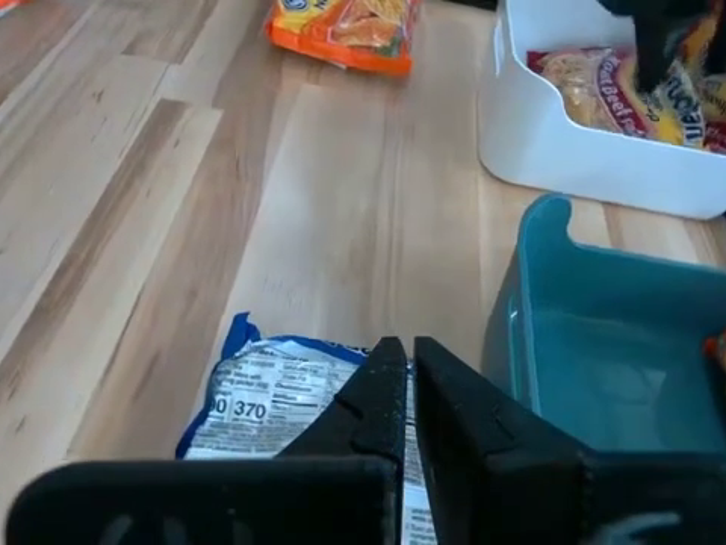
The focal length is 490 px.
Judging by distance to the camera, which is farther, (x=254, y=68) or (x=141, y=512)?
(x=254, y=68)

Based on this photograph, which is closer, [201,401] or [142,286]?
[201,401]

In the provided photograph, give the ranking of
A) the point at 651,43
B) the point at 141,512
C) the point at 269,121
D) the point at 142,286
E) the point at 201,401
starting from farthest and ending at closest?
the point at 269,121 > the point at 651,43 > the point at 142,286 > the point at 201,401 > the point at 141,512

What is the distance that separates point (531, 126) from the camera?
0.944 ft

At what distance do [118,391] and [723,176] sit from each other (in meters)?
0.364

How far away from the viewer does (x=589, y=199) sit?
0.334 m

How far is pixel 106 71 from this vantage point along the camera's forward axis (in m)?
0.342

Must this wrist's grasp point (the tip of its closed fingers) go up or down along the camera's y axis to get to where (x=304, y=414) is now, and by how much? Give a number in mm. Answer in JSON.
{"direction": "down", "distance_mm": 37}

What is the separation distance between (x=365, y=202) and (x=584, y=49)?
0.199m

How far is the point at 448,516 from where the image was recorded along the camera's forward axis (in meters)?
0.075

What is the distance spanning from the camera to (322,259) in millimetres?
277

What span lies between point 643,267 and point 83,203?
0.300 m

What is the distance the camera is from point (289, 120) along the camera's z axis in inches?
13.41

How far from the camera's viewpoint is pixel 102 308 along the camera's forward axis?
241mm

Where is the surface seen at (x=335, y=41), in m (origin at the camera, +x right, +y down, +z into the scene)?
(-0.020, -0.170, 0.361)

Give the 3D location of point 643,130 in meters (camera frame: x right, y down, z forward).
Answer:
(0.178, -0.090, 0.307)

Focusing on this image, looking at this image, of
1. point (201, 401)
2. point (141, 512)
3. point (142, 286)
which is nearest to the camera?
point (141, 512)

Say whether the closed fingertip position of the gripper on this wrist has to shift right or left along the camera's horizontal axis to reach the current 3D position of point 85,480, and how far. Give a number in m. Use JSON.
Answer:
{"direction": "left", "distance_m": 0.031}

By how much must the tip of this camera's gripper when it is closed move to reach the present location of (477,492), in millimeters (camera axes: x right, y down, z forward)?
(3, 9, -47)

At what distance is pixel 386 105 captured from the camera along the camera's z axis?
0.365m

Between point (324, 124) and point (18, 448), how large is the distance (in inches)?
9.97

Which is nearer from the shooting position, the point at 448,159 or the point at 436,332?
the point at 436,332

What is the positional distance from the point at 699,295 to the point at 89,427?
300mm

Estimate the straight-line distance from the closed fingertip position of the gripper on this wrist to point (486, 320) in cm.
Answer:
16.9

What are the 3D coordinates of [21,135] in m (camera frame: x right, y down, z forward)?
(-0.207, -0.083, 0.298)

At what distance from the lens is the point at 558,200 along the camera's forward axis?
21.4 cm

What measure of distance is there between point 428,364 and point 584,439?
7.23 inches
